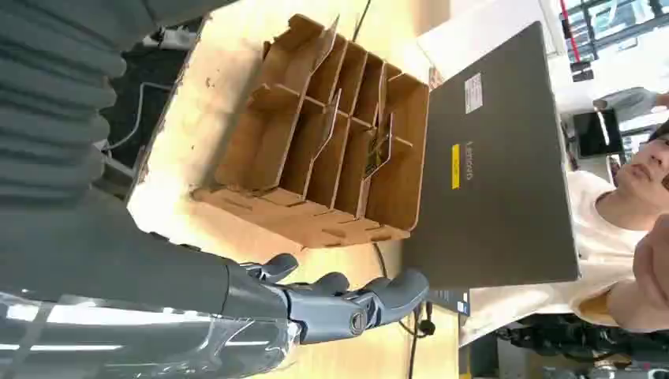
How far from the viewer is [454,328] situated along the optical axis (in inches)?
26.03

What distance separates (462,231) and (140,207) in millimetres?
376

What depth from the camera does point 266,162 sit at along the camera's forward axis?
30.8 centimetres

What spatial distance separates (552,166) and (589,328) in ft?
5.851

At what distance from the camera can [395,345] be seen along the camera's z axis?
19.78 inches

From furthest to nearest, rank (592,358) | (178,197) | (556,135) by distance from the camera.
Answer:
(592,358)
(556,135)
(178,197)

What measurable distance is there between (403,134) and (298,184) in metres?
0.156

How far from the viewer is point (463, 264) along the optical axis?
0.437m

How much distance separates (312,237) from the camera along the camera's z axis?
36.4 centimetres

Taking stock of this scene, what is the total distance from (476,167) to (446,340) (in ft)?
1.120

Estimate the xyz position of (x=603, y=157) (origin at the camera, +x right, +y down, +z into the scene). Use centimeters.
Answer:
(218.2, -27.9, 274.1)

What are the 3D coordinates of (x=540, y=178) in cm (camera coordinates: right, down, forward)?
(23.6, -1.6, 39.0)

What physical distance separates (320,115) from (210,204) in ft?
0.425

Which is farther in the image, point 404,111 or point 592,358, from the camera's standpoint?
point 592,358

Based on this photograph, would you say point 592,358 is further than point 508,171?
Yes

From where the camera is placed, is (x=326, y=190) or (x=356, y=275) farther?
(x=356, y=275)

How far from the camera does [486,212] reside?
0.436 metres

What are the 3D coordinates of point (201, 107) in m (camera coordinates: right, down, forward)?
(-0.123, -0.078, 0.314)

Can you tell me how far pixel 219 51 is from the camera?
0.340 metres

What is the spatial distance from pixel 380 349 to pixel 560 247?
0.266 meters

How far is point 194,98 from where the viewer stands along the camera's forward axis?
1.016 ft

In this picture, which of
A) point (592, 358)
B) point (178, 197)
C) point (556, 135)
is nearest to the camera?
point (178, 197)

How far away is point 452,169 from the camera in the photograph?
1.677 feet
